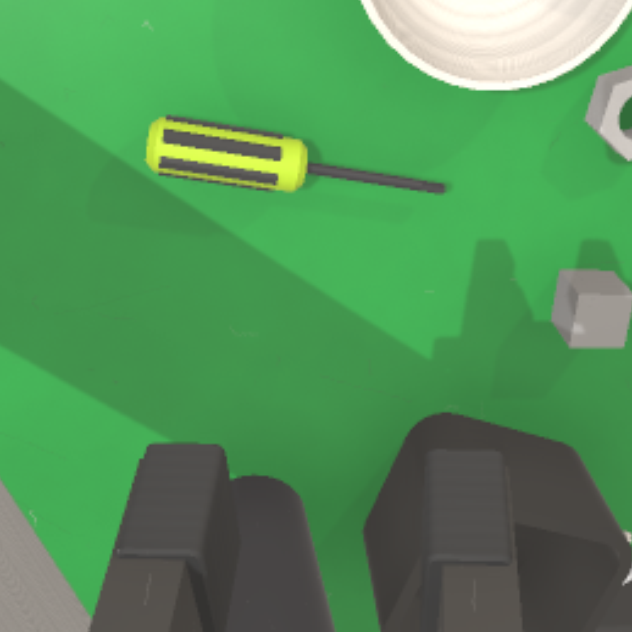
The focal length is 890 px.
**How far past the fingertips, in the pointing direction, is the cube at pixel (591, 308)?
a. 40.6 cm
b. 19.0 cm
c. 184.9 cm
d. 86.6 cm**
b

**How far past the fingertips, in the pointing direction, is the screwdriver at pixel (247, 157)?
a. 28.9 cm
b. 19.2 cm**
b

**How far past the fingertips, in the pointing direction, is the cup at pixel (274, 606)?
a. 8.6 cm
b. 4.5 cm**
a

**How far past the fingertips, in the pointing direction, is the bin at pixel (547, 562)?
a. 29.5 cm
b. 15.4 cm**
b

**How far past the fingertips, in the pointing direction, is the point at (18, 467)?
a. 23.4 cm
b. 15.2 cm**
b

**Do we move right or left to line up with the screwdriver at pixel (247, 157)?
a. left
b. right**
a

